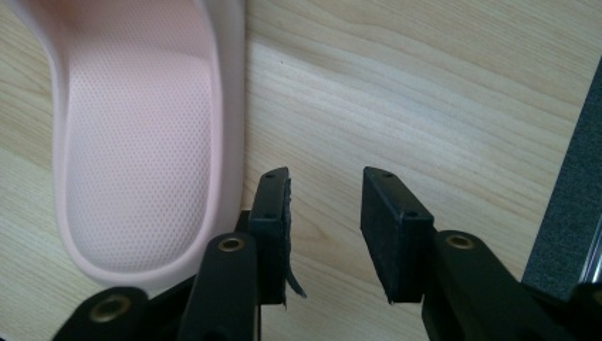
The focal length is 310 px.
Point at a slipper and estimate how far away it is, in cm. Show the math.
Location: (145, 56)
Endpoints: (53, 144), (242, 144)
Size in pixels = 242 − 53 = 189 px
Physical size ≈ 8.9 cm
Depth = focal length × physical size / size in pixels = 310 × 8.9 / 189 = 14.6 cm
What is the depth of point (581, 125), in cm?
17.9
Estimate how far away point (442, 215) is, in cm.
16.7
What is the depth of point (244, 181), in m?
0.17
